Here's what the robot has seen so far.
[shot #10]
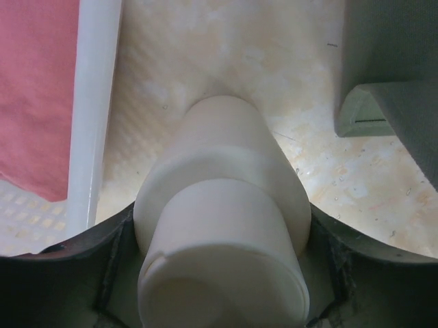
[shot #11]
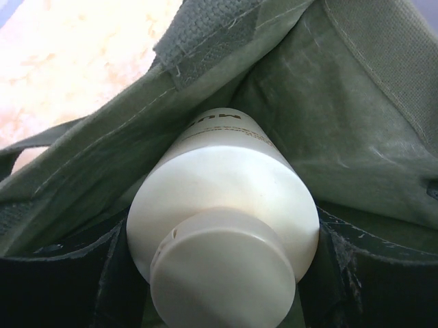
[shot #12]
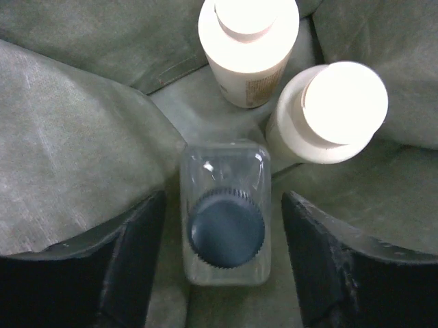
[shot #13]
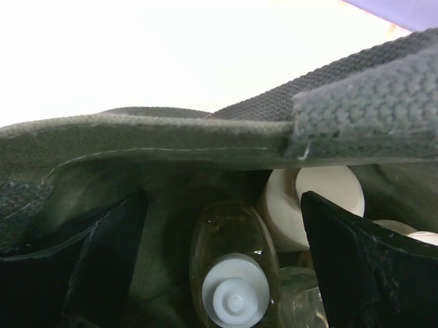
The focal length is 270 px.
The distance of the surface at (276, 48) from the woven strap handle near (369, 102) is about 351 mm.
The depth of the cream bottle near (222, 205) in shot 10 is 78 mm.
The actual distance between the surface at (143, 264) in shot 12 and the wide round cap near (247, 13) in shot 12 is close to 144 mm.
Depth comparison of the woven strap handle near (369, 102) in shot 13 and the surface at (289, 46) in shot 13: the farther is the surface at (289, 46) in shot 13.
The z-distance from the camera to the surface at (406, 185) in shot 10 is 219 mm.
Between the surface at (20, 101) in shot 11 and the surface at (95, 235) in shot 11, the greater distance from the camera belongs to the surface at (20, 101) in shot 11.
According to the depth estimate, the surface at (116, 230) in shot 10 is 90 mm from the camera.
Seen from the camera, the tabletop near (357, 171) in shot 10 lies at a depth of 217 mm.
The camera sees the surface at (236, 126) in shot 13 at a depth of 75 mm.
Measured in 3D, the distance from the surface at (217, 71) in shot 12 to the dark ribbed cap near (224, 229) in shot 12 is 134 mm.
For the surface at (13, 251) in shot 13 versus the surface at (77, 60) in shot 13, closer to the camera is the surface at (13, 251) in shot 13.
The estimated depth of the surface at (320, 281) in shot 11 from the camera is 98 mm.
